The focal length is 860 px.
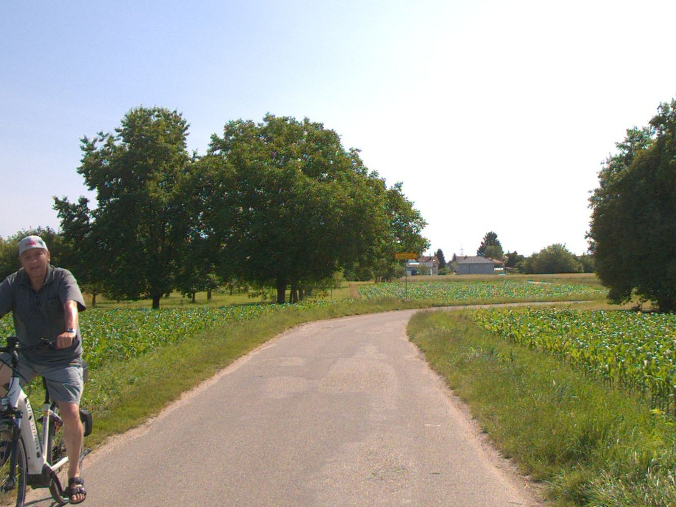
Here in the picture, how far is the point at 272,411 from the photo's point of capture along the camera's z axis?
10.1 meters

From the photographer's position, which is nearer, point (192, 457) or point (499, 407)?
point (192, 457)

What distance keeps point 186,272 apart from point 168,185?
5.77 meters

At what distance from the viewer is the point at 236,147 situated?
60.5 metres

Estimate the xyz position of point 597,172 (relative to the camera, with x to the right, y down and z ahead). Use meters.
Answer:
(13.93, -4.14, 46.02)

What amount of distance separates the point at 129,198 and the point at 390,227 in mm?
17777

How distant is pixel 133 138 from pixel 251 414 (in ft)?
176

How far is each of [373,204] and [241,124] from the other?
41.4 ft

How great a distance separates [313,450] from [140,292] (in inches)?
2066

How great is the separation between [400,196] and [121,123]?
20286 millimetres

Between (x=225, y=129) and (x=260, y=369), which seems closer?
(x=260, y=369)

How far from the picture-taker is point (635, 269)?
4126 cm

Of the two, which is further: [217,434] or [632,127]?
[632,127]

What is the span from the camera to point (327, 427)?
29.0 feet

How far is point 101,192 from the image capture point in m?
59.5

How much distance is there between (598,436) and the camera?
6491mm

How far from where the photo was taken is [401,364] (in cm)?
1522

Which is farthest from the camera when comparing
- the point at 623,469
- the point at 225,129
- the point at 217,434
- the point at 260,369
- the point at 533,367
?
the point at 225,129

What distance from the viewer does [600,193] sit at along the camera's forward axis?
45.2m

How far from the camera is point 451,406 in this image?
10261mm

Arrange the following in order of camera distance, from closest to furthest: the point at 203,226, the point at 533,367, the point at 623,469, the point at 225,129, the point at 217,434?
1. the point at 623,469
2. the point at 217,434
3. the point at 533,367
4. the point at 203,226
5. the point at 225,129

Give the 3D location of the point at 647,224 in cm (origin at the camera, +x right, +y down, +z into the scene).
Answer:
(1502, -134, 4136)

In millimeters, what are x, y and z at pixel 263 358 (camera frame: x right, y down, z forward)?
(-1507, 2025, 17504)
